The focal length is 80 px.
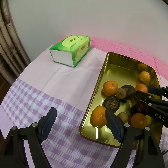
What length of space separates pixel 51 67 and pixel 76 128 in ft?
0.716

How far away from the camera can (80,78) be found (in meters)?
0.223

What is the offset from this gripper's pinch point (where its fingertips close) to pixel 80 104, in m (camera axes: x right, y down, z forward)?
(-0.002, 0.007, 0.053)

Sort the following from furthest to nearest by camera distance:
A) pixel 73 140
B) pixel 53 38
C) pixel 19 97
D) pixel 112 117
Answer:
pixel 53 38 > pixel 19 97 > pixel 73 140 > pixel 112 117

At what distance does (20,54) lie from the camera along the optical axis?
708 mm

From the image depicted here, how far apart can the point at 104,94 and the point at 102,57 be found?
0.501ft

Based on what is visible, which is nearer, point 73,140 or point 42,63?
point 73,140

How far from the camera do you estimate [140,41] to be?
29.8 centimetres

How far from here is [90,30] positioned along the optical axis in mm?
383

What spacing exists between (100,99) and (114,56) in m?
0.148

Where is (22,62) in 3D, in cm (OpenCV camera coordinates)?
(-81.4, -30.3, 79.8)

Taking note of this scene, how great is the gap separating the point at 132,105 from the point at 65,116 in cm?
17.2

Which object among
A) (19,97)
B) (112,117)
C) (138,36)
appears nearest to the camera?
(112,117)

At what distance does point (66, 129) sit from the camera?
14.9 cm

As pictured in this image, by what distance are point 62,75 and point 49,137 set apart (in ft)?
0.587

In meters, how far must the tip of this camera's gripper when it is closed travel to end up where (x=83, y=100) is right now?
0.059

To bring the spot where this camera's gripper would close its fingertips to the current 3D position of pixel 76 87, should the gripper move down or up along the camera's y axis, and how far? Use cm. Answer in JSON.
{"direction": "up", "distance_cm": 3.0}

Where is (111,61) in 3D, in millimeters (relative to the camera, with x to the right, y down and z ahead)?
(95, -77, 252)

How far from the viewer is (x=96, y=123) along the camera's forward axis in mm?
135

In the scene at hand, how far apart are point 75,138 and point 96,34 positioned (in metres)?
0.479

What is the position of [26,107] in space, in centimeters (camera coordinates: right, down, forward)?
(-16.5, 6.8, 17.8)

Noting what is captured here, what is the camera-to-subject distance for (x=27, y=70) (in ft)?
0.895

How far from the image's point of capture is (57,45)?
9.40 inches

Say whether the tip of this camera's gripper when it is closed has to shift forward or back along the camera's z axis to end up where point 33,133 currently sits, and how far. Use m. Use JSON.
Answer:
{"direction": "back", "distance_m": 0.077}

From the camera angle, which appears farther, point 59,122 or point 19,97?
point 19,97

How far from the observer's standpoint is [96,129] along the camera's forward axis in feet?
0.487

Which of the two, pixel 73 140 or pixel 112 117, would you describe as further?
pixel 73 140
